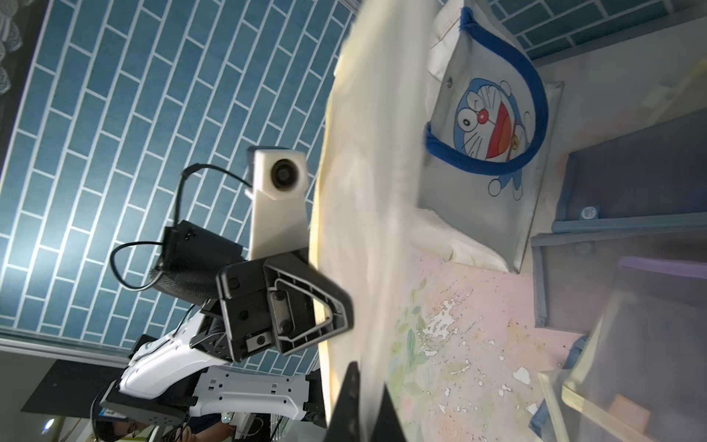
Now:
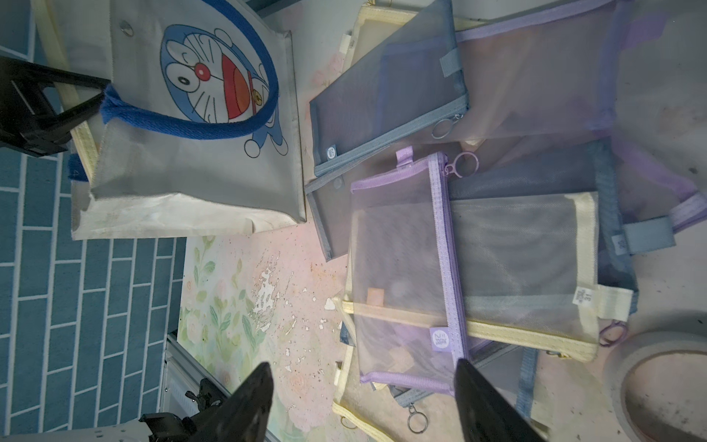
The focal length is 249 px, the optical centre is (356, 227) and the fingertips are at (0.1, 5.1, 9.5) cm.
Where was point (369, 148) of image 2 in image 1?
[661, 222]
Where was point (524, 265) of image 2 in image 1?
out of view
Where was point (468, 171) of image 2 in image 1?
out of view
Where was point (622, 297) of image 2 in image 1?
out of view
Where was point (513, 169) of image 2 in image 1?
out of view
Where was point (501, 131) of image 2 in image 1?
out of view
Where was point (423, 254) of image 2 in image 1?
out of view
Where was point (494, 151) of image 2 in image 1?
out of view
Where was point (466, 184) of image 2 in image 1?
out of view
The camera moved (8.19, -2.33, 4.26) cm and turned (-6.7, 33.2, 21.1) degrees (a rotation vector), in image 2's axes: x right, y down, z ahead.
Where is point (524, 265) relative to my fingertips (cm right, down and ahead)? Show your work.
Same point in image 1: out of view, so can't triangulate
Depth ≈ 21.0 cm
Right of the camera ≈ 14.2 cm
Down from the camera ≈ 3.0 cm
From the fingertips = (right, down, depth) - fingertips = (14.2, 3.0, 21.0) - (0.1, 5.1, 9.5) = (14.1, -2.1, 11.5) cm
Would closing now pinch that exact spot? no
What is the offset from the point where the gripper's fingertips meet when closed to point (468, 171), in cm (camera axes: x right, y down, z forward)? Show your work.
Same point in image 1: out of view, so can't triangulate
Depth ≈ 25.9 cm
Right of the camera ≈ 11.6 cm
Down from the camera ≈ -5.4 cm
From the fingertips = (right, down, depth) - fingertips = (11.6, -5.4, 25.9) - (0.1, 5.1, 9.5) = (11.5, -10.5, 16.4) cm
Would closing now pinch that exact spot? no
